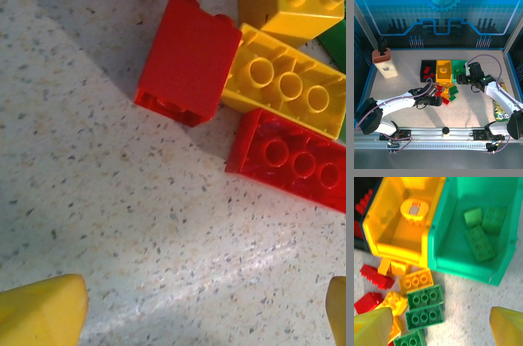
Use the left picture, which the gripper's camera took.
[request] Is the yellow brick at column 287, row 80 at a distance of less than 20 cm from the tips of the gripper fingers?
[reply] yep
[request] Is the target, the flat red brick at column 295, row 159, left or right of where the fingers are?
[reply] right
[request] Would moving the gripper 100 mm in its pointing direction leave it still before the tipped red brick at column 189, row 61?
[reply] nope
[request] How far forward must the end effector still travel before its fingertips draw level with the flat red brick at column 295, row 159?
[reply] ~0.067 m
